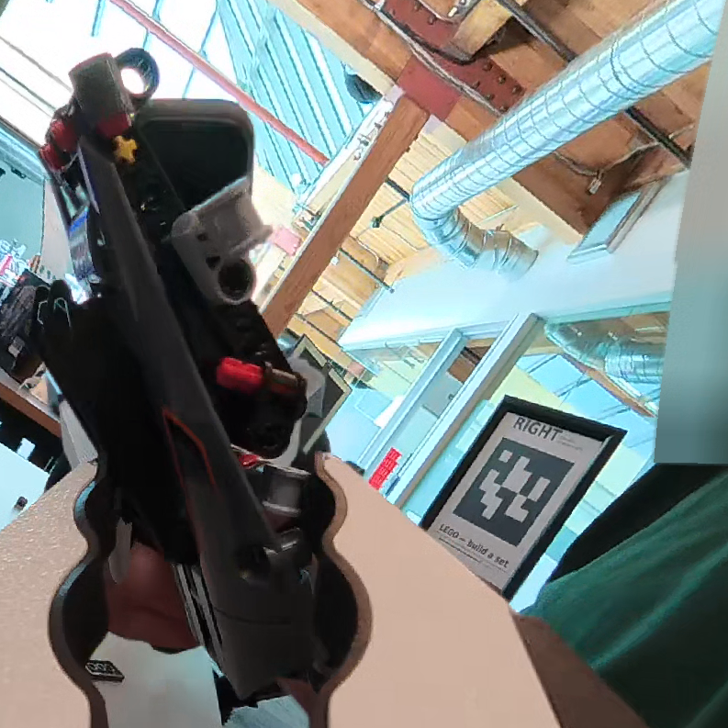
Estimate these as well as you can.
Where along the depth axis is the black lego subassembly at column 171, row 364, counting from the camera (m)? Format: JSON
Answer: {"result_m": 0.119}
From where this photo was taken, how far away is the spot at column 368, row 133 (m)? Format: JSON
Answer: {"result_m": 5.135}
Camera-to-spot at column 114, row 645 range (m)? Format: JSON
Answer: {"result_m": 0.436}
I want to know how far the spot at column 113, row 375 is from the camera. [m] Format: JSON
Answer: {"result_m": 0.130}
